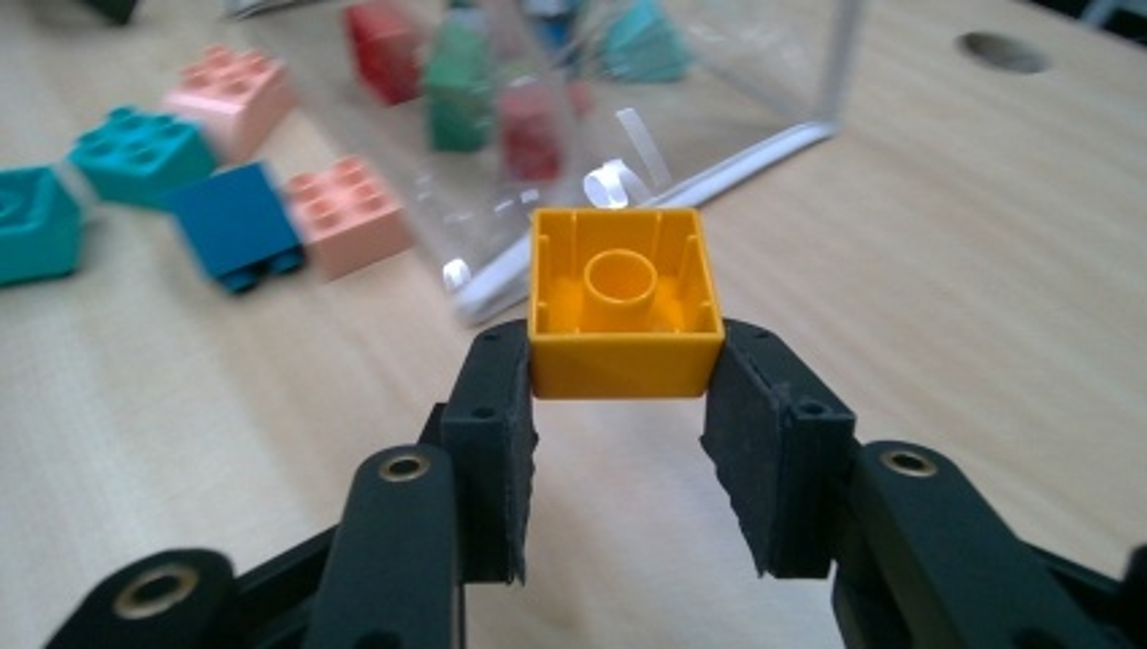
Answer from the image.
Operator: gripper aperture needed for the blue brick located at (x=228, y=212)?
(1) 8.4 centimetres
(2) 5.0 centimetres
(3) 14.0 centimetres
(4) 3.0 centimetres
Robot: 4
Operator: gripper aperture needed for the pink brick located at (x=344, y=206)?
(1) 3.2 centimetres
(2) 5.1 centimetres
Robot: 1
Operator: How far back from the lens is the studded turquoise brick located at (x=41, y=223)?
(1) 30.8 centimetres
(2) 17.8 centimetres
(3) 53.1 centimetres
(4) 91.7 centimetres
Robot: 2
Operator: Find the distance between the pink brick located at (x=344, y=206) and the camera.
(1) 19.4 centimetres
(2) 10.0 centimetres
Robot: 1
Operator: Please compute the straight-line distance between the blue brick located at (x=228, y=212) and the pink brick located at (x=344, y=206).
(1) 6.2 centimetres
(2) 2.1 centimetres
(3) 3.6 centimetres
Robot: 3
